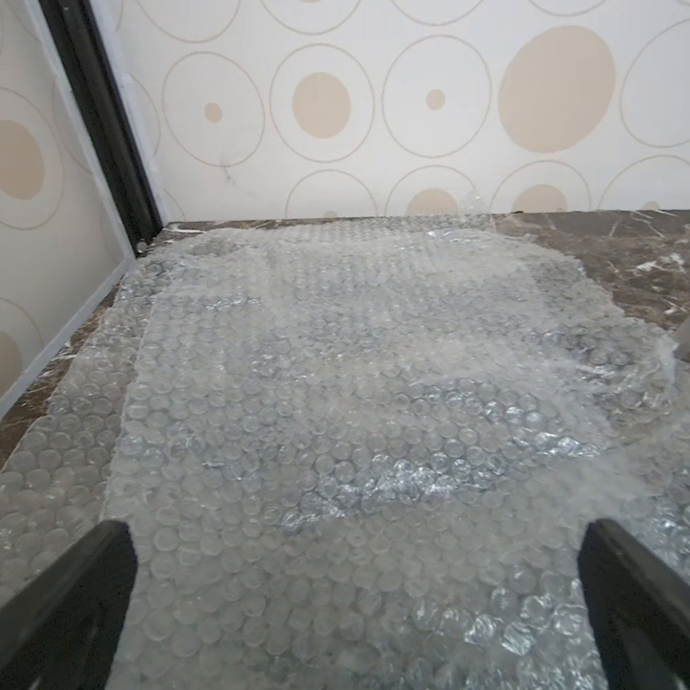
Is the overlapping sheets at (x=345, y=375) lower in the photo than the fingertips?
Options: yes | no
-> no
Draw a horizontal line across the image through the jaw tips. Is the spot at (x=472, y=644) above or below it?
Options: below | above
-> below
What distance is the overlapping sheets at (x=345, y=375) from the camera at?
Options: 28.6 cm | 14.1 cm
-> 28.6 cm
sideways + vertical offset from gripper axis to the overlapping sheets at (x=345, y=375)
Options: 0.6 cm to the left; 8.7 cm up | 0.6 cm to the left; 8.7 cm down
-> 0.6 cm to the left; 8.7 cm down
